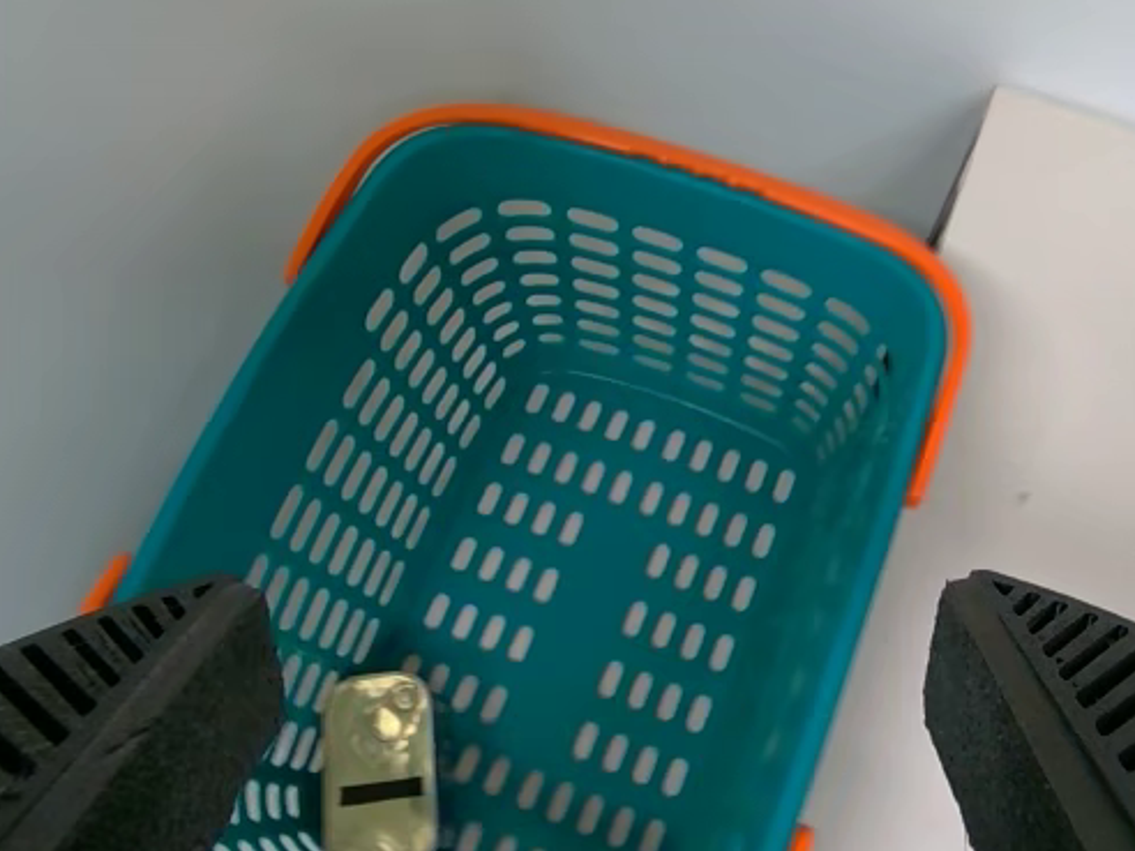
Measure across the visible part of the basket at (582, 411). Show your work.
Physical span: about 25.6 cm
Opposite edges: (164, 506), (828, 723)
Apparent span = sqrt((828 - 164)^2 + (723 - 506)^2) = 699 px
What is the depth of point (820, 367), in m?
0.48
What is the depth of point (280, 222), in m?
0.58
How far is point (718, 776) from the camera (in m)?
0.46
